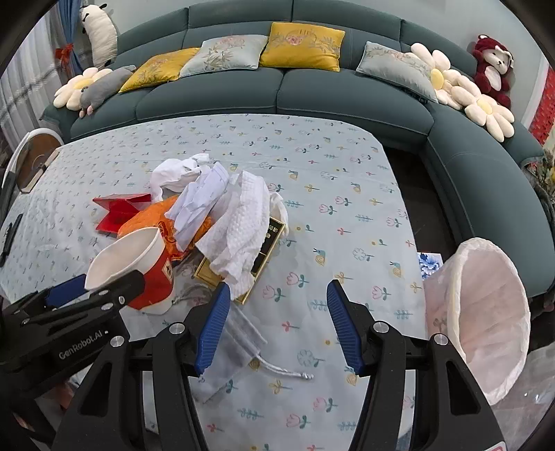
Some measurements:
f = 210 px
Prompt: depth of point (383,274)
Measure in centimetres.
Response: 22.7 centimetres.

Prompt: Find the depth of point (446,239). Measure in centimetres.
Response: 76.2 centimetres.

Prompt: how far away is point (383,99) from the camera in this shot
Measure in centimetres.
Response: 68.2 centimetres.

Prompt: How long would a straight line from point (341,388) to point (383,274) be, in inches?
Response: 5.3 inches.

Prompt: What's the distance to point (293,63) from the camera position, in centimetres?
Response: 79.5 centimetres.

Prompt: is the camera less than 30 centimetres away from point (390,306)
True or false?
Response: True.

